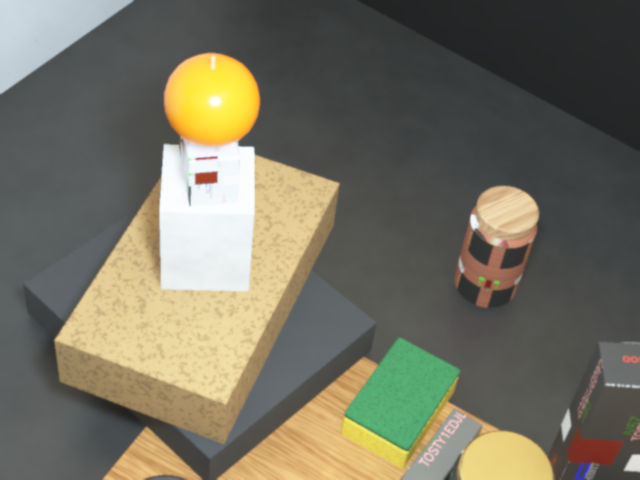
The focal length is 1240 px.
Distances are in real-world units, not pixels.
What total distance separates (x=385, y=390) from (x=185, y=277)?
20.2 centimetres

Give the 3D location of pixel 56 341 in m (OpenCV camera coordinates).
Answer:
(-0.211, 0.081, 0.992)

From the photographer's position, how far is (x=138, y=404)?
1.02 metres

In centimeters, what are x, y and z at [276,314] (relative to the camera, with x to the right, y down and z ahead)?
(-3.7, 6.3, 104.6)

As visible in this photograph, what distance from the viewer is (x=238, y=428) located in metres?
1.02

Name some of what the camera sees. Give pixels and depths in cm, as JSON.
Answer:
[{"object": "jar", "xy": [496, 246], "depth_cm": 111.5}, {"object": "sponge", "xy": [400, 402], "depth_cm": 106.7}]

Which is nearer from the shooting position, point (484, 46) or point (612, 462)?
point (612, 462)

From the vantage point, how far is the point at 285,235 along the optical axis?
1.08m

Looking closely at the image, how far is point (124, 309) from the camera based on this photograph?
3.334 feet

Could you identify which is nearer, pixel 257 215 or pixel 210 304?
pixel 210 304

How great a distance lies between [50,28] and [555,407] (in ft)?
2.18

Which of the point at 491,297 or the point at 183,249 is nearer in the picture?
the point at 183,249

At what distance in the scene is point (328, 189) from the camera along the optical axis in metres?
1.12

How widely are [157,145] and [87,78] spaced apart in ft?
0.41

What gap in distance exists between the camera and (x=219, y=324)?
1.01 m

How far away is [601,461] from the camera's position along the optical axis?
3.315 feet

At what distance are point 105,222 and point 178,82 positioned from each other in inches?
13.93

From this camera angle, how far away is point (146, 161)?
4.180ft
